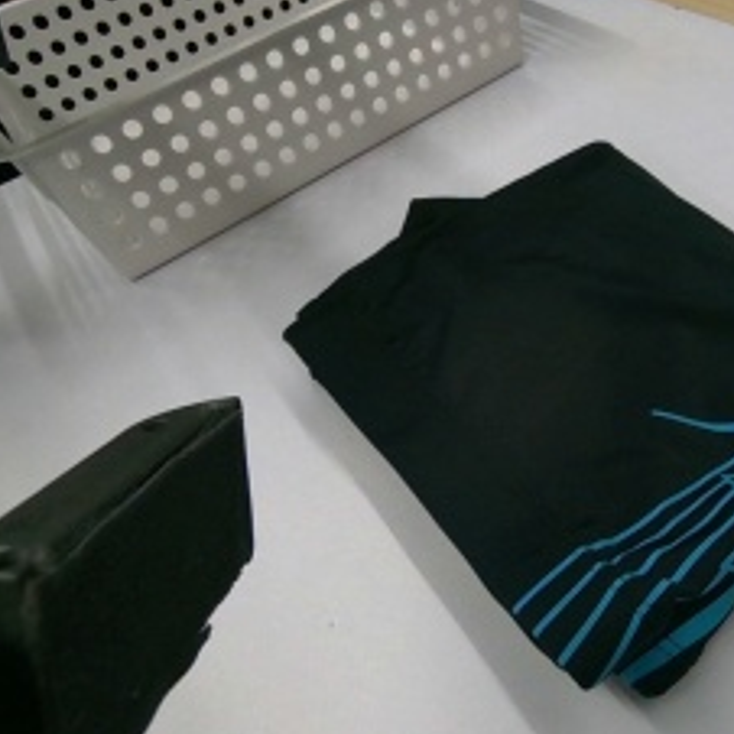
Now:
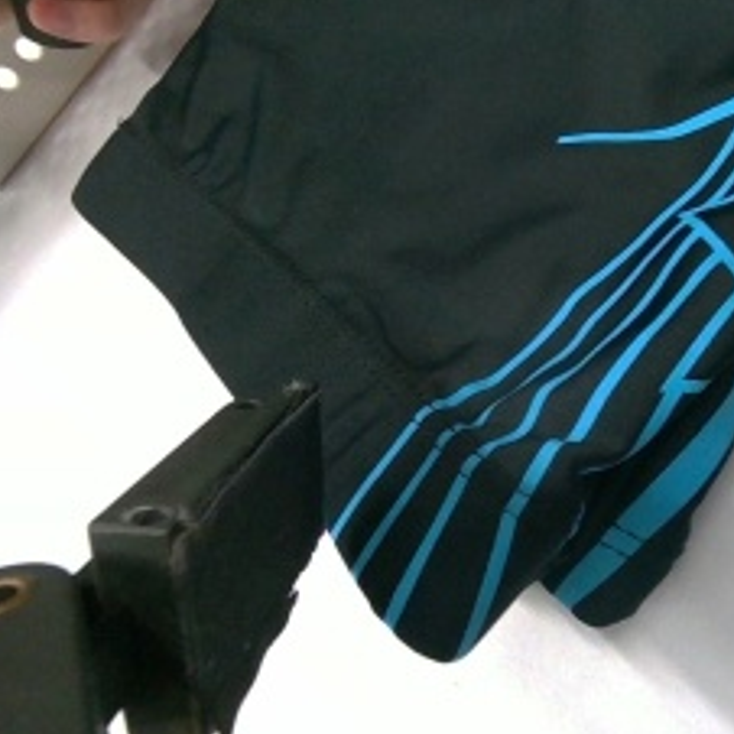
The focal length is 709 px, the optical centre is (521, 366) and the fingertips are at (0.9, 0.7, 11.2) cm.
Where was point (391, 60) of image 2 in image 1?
[545, 325]
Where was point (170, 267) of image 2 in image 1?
[374, 411]
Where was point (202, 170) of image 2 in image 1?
[399, 350]
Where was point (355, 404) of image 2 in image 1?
[525, 535]
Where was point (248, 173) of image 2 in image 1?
[436, 367]
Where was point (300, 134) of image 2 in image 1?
[476, 350]
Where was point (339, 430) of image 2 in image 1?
[514, 547]
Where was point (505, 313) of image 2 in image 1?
[618, 503]
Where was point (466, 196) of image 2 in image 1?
[592, 426]
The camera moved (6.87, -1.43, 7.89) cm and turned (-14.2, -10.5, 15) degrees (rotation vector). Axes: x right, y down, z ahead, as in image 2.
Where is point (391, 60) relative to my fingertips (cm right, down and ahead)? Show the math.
Match in image 1: (545, 325)
Lens distortion: small
Corrected for the turn = (545, 325) rotated by (14.2, 10.5, -15) degrees = (644, 118)
Disparity in x = 644 − 391 = 253 px
Pixels from centre = 644 − 521 = 123 px
Depth = (focal length × move right − pixels from centre × move ahead) / disparity = (709 × 6.87 − 123 × 7.89) / 253 = (4870.83 − 970.47) / 253 = 3900.36 / 253 = 15.4 cm
Right of the camera = (x − centre x) × depth / focal length = (391 − 521) × 15.4 / 709 = -2.8 cm
Down from the camera = (y − centre y) × depth / focal length = (60 − 366) × 15.4 / 709 = -6.6 cm
Offset = (right, down, depth) − fingertips = (-2.8, -6.6, 15.4) − (0.9, 0.7, 11.2) = (-3.7, -7.3, 4.2) cm
Between the fingers? no
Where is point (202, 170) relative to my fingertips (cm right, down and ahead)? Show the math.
Match in image 1: (399, 350)
Lens distortion: small
Corrected for the turn = (399, 350) rotated by (14.2, 10.5, -15) degrees = (504, 189)
Disparity in x = 504 − 202 = 302 px
Pixels from centre = 504 − 521 = -17 px
Depth = (focal length × move right − pixels from centre × move ahead) / disparity = (709 × 6.87 − (-17) × 7.89) / 302 = (4870.83 − (-134.13)) / 302 = 5004.96 / 302 = 16.6 cm
Right of the camera = (x − centre x) × depth / focal length = (202 − 521) × 16.6 / 709 = -7.5 cm
Down from the camera = (y − centre y) × depth / focal length = (170 − 366) × 16.6 / 709 = -4.6 cm
Offset = (right, down, depth) − fingertips = (-7.5, -4.6, 16.6) − (0.9, 0.7, 11.2) = (-8.4, -5.3, 5.4) cm
Between the fingers? no
